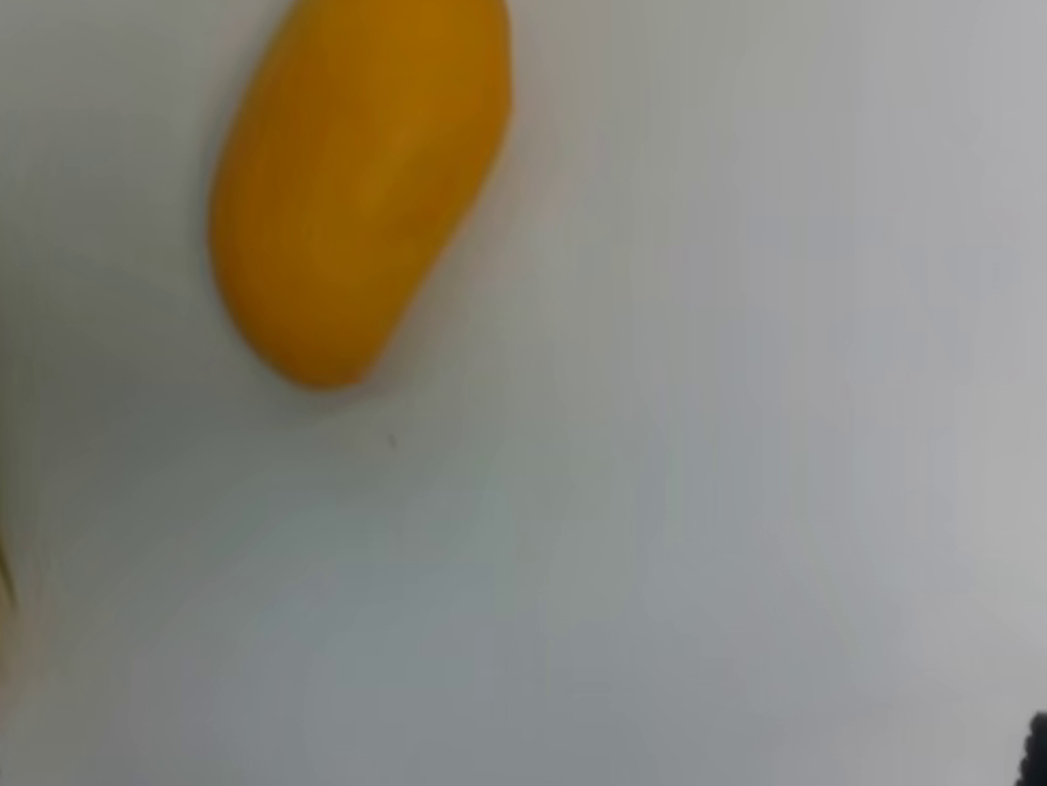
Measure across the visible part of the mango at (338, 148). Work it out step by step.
Actual size ≈ 6.7 cm
Opposite edges: (242, 100), (466, 213)
Apparent size = √((466 - 242)² + (213 - 100)²) = 251 px
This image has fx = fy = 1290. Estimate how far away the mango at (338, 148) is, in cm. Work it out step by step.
Distance from the camera = focal length × actual size / apparent size = 1290 × 6.7 / 251 = 34.4 cm
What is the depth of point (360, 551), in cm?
38.6
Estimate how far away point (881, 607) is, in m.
0.366
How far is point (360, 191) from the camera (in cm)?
32.6
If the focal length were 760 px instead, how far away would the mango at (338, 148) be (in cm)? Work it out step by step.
Distance from the camera = focal length × actual size / apparent size = 760 × 6.7 / 251 = 20.3 cm
